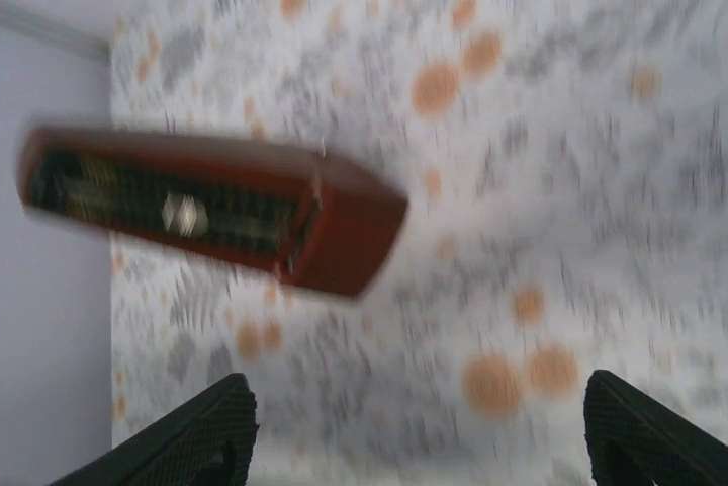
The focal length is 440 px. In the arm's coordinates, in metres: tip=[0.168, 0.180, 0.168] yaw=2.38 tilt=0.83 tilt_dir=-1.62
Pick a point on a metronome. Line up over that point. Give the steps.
Metronome: at (274, 208)
Where the gripper would land: (612, 349)
Error right in the image: about -0.163 m
Error up in the image: about 0.082 m
Image right, in the arm's axes = (cos(yaw), sin(yaw)) = (cos(2.38), sin(2.38)) = (-0.724, 0.690)
Image up, in the arm's axes = (-sin(yaw), cos(yaw)) = (-0.690, -0.724)
Move = error right * image right + error up * image up = -0.163 * (-0.724, 0.690) + 0.082 * (-0.690, -0.724) = (0.061, -0.172) m
Goal = tip + move = (0.168, 0.180) + (0.061, -0.172) = (0.229, 0.008) m
Length of the move = sqrt(0.061^2 + (-0.172)^2) = 0.182 m
Lined up before the move (within 0.02 m)? 0.182 >= 0.02, so no
